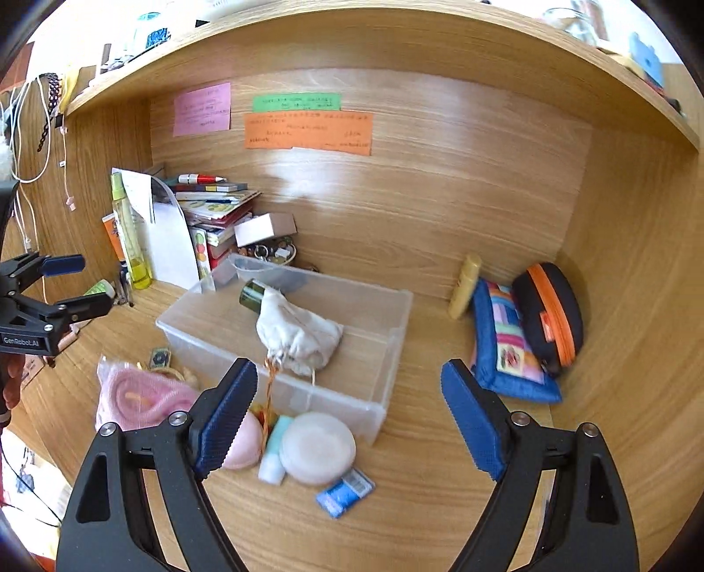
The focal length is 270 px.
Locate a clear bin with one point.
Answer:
(374, 396)

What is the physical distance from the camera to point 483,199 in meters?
0.333

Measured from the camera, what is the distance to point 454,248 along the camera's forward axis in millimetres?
387

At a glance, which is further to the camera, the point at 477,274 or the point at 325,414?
the point at 477,274

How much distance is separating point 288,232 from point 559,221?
42.1cm

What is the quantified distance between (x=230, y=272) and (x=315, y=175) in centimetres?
19.2

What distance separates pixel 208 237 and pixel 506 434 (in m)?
0.416

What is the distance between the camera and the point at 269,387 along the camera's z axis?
23.0 cm

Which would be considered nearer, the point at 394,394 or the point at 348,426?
the point at 348,426

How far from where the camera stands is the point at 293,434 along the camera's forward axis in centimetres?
20.9

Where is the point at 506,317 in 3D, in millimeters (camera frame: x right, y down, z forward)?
(202, 31, 303)

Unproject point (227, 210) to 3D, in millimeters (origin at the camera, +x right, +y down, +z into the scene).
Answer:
(-172, -118, 350)

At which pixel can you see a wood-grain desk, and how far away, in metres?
(440,506), 0.182 metres

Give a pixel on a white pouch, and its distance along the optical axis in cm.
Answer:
[299,335], 26.4 cm

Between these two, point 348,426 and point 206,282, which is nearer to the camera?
point 348,426

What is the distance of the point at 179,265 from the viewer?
1.276ft

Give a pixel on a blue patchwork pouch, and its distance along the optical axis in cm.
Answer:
[506, 348], 26.7 cm

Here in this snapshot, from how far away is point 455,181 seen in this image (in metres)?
0.333

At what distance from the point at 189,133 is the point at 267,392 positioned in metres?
0.468

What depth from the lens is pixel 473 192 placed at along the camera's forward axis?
0.333 metres

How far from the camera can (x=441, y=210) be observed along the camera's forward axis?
0.363 meters

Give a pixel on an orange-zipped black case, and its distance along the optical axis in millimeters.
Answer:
(548,317), 245 millimeters
